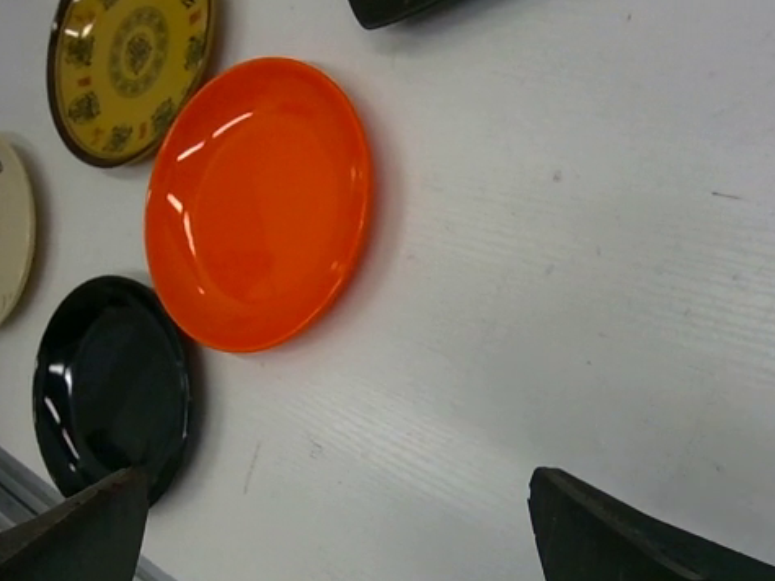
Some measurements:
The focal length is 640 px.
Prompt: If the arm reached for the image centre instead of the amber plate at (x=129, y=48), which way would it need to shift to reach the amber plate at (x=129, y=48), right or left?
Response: Left

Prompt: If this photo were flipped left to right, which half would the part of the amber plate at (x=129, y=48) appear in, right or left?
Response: Right

